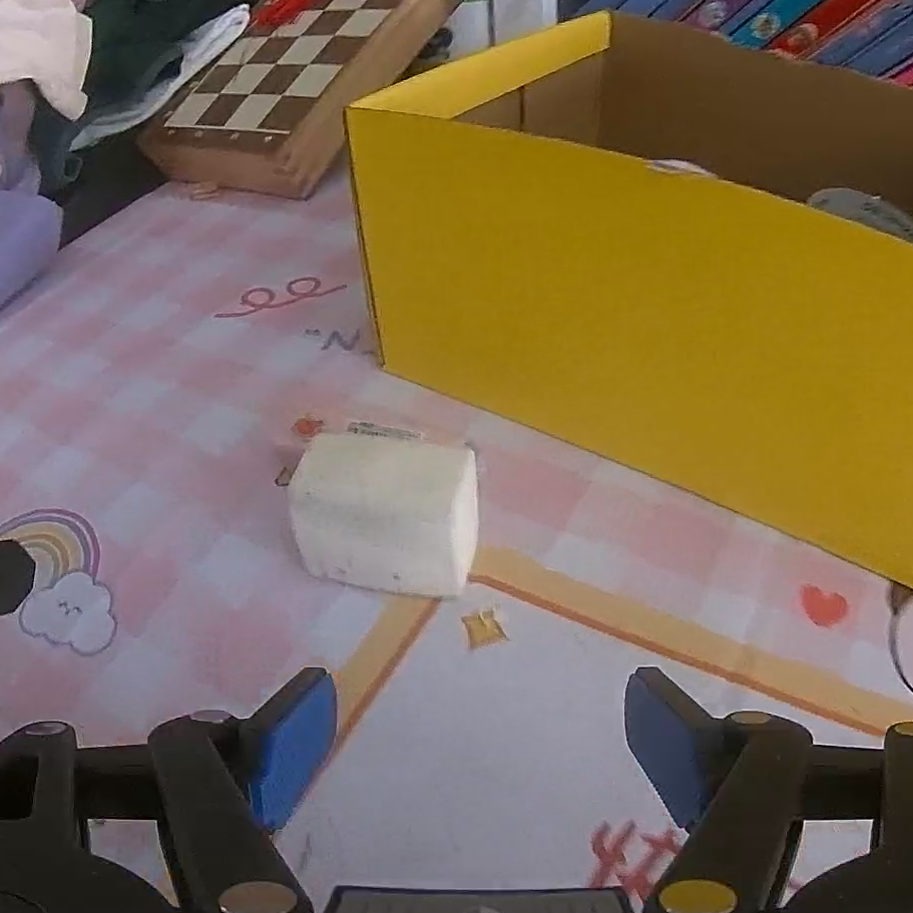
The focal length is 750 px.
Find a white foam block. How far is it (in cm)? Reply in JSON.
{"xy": [381, 513], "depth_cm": 21.4}
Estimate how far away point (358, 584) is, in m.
0.24
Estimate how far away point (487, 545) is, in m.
0.25
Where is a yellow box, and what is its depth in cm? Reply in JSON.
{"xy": [843, 382], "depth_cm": 19.2}
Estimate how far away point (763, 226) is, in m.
0.17
